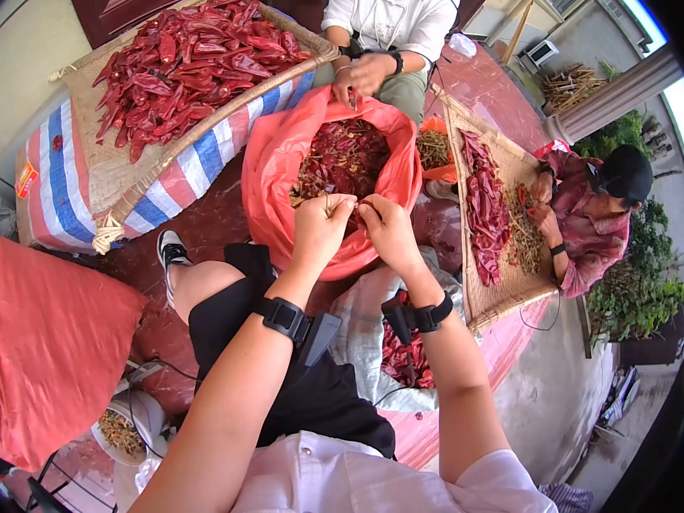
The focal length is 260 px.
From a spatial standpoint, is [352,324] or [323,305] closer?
[352,324]

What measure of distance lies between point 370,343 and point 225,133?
25.60 inches

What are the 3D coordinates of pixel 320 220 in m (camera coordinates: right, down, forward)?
(-0.027, -0.045, 0.327)

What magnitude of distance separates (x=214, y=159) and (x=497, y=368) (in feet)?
7.362

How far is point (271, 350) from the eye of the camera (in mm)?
262

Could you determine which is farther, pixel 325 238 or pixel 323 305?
pixel 323 305

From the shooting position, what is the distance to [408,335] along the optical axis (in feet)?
1.201

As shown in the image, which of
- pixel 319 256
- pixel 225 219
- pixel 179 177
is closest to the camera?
pixel 319 256

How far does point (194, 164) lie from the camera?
0.486m

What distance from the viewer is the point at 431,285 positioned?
32.5cm

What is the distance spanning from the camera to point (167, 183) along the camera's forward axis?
458mm

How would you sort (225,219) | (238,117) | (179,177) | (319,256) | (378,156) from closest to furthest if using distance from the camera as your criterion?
(319,256)
(179,177)
(238,117)
(378,156)
(225,219)

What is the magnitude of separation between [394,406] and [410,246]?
609mm

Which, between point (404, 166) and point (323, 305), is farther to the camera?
point (323, 305)

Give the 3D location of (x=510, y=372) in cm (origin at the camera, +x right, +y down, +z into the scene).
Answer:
(185.6, 126.2, 223.3)

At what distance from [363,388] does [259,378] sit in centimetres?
55.9

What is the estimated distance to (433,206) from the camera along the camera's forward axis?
3.870 feet

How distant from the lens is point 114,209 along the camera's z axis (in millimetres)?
350

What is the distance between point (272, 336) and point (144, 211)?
1.554ft

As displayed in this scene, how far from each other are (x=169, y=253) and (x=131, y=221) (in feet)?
0.493

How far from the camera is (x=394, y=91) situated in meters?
0.695

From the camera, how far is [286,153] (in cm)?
44.9

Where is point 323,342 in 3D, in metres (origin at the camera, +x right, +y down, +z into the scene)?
(-0.020, 0.099, 0.290)
